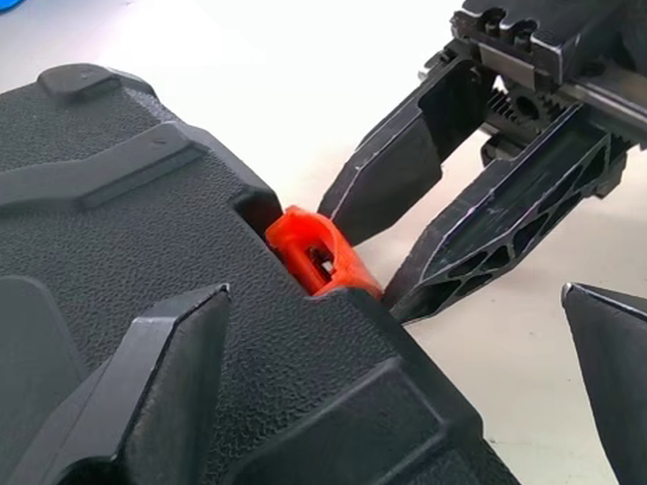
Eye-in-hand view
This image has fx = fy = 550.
1. The spot at 319,345 or the latch at 319,248: which one is nearer the camera?
spot at 319,345
2. How far is the spot at 465,459 from me, looking through this camera? [cm] A rough figure will do. Leave out the unit.
10
3. depth from camera for the spot at 78,114
[cm] A rough figure will do. Leave out the unit.
18
4. Is the spot at 170,392 more than 10 cm from where the picture was taken?
no
5. Please report the distance between the lens and the spot at 416,430. [cm] A rough figure will do. Leave out the unit.
10
6. Distance from the spot at 529,114 to the latch at 319,248? [cm] A rough figure will do. Leave out the unit.
7
7. What depth would a depth sensor at the camera report for the spot at 120,135? [cm] A rough figure will do. Leave out the unit.
17
8. The spot at 529,114 closer than 9 cm to the lens?
no
